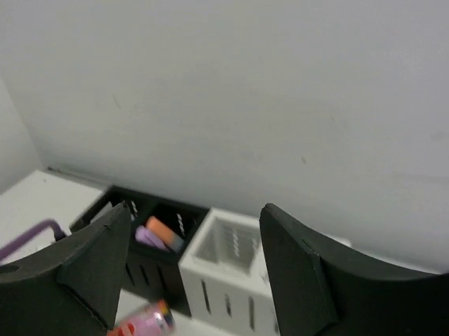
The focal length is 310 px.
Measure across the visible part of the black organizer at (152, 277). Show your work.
Physical size ≈ 15.9 cm
Opposite edges: (126, 289), (149, 194)
Apparent size = sqrt((149 - 126)^2 + (289 - 194)^2) = 98 px
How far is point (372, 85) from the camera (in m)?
0.41
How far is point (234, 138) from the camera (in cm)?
56.7
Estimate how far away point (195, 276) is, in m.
0.38
